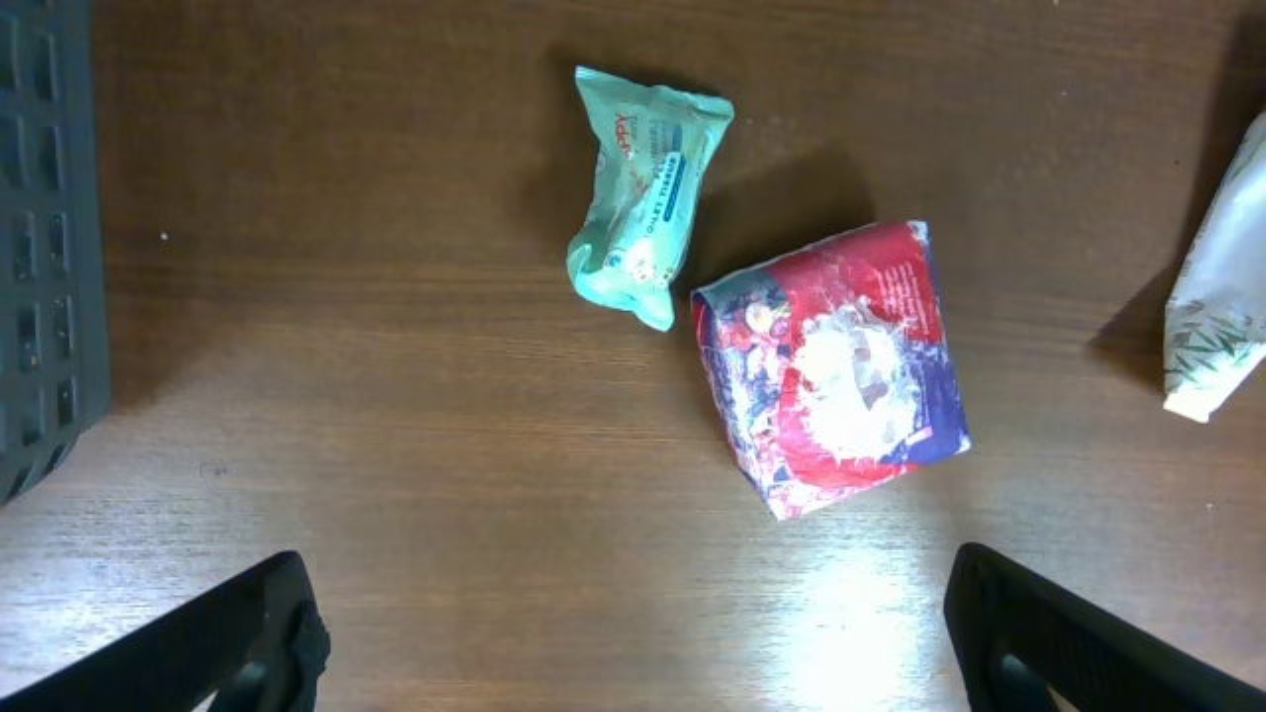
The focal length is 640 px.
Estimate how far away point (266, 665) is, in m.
0.083
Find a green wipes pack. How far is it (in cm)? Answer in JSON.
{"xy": [657, 125], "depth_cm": 31.3}
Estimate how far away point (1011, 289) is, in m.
0.395
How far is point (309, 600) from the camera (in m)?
0.094
